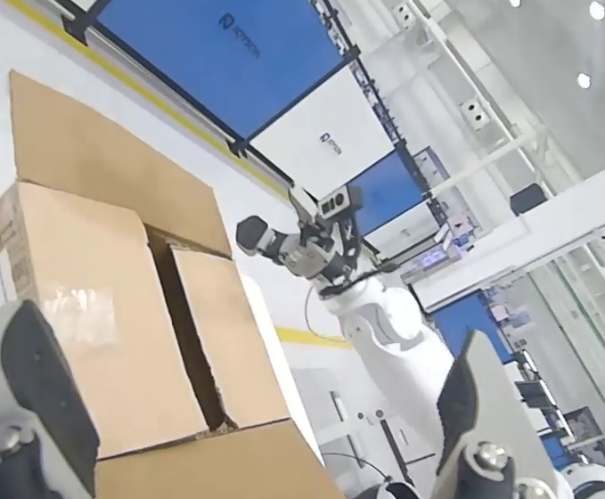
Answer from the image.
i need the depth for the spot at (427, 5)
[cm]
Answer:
658.1 centimeters
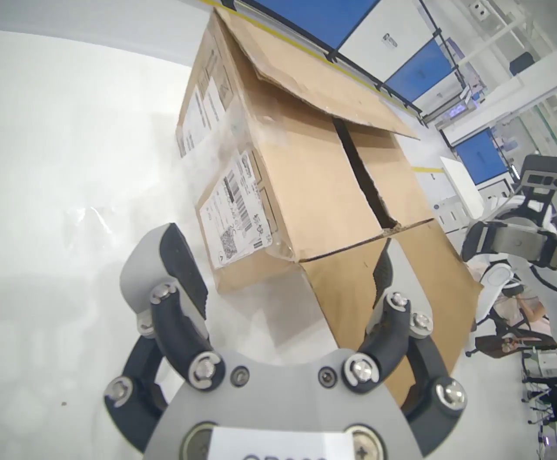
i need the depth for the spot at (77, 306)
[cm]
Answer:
17.5 centimeters
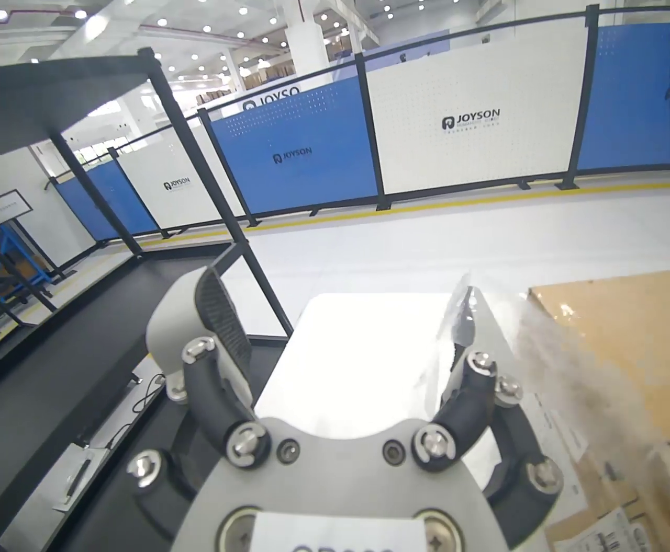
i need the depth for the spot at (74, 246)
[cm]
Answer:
318.6 centimeters
